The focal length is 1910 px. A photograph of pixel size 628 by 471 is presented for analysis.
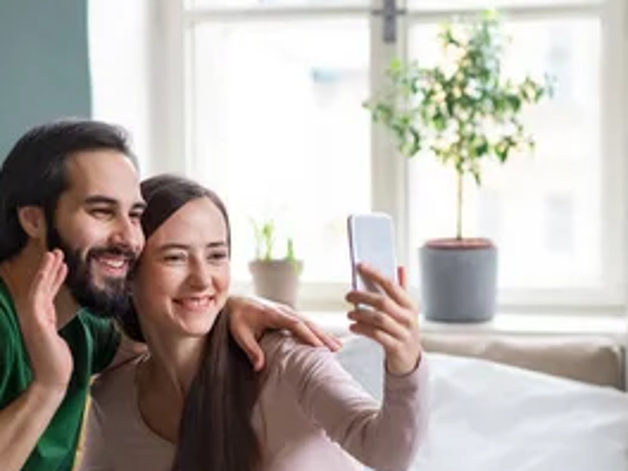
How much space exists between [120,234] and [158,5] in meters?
2.03

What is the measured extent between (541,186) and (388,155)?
0.35m

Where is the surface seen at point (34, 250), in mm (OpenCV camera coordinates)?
(-372, 20, 2538)

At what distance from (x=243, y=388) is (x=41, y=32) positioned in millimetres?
1798

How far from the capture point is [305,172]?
4.47 metres

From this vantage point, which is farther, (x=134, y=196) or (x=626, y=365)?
(x=626, y=365)

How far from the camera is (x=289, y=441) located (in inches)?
103

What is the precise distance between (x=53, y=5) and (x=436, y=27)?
0.86 meters

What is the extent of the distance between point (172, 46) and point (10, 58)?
42 centimetres

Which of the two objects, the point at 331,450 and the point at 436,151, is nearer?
the point at 331,450

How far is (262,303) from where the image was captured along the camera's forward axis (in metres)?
2.68

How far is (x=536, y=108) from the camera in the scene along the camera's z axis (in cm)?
430

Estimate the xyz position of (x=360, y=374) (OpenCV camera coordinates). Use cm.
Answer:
(9, 27, 366)

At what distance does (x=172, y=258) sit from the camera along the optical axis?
2.63 meters

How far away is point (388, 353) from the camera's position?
2.40 metres

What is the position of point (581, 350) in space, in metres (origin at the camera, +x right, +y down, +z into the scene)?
(0.54, 0.23, 3.90)

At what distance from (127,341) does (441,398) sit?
1.15 metres

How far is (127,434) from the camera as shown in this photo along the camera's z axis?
8.78 feet

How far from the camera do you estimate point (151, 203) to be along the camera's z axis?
2.66m

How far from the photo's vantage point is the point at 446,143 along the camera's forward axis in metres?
4.25

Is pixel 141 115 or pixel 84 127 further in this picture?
pixel 141 115
